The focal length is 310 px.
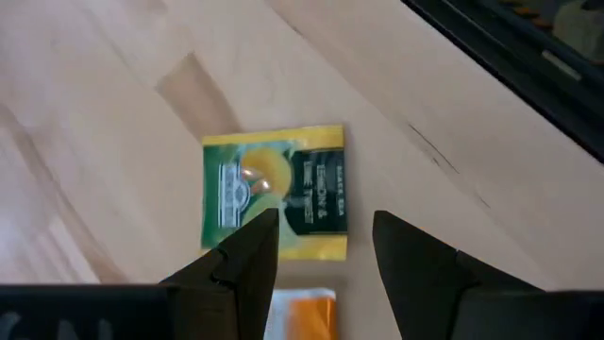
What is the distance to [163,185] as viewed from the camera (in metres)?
0.17

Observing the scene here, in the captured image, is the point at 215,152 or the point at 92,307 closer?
the point at 92,307

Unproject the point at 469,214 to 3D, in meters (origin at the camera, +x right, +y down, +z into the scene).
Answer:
(0.077, 0.019, 0.142)

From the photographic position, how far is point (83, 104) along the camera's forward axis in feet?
0.63

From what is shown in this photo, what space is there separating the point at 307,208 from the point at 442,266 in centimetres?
9.2

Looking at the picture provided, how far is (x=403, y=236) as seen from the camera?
0.08 meters

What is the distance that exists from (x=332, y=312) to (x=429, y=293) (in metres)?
0.09

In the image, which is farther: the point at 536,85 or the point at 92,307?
the point at 536,85

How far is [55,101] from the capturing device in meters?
0.20

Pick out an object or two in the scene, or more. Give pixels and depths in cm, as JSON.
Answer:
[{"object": "white-orange sachet", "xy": [304, 314], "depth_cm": 14.6}, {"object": "green-yellow sachet", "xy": [276, 192], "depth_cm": 15.8}]

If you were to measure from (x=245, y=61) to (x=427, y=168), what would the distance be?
116 millimetres

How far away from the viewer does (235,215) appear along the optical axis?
15.9cm

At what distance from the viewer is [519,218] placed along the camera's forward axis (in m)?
0.14

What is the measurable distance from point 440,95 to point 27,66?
263 millimetres

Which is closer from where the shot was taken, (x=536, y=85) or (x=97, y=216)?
(x=536, y=85)

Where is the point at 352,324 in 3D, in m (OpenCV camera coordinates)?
(0.023, 0.071, 0.143)

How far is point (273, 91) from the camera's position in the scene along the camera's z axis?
17.0 cm

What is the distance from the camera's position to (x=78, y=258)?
0.17 metres
